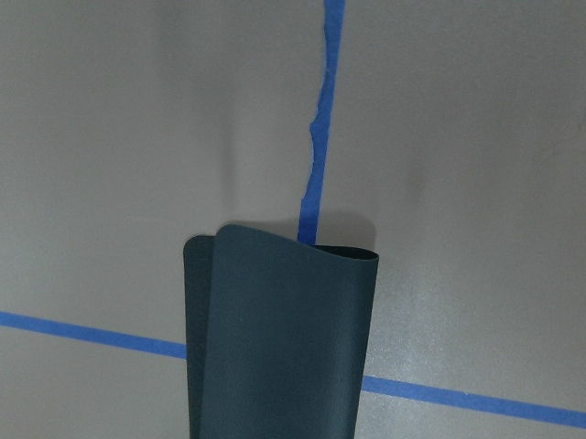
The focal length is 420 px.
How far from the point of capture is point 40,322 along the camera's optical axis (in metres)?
0.267

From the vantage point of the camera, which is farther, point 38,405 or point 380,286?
point 38,405

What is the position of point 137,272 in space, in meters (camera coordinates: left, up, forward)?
(0.091, -0.032, 0.248)

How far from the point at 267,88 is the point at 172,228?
0.093 meters

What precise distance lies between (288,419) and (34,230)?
18.6cm

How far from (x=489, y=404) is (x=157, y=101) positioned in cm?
24.5

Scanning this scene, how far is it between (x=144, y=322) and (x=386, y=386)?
148mm

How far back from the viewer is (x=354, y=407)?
9.10 inches

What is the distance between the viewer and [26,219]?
0.820 ft

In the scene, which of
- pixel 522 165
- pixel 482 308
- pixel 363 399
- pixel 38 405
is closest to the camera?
pixel 522 165

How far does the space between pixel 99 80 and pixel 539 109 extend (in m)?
0.219

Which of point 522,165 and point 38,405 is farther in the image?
point 38,405

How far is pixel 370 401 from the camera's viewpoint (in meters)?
0.246

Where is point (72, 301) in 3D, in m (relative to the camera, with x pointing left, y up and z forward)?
(0.136, -0.051, 0.260)

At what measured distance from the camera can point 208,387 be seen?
0.828 feet

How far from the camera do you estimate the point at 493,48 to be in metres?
0.191

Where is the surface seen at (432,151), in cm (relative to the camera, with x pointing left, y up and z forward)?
(-6.8, 3.3, 20.6)

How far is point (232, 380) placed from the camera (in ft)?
0.804

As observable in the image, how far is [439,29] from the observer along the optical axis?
0.631 feet

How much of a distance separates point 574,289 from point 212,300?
190 millimetres

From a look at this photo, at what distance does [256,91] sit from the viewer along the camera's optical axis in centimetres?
21.1

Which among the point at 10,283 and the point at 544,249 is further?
the point at 10,283

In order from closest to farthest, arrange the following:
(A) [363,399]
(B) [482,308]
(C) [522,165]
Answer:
1. (C) [522,165]
2. (B) [482,308]
3. (A) [363,399]
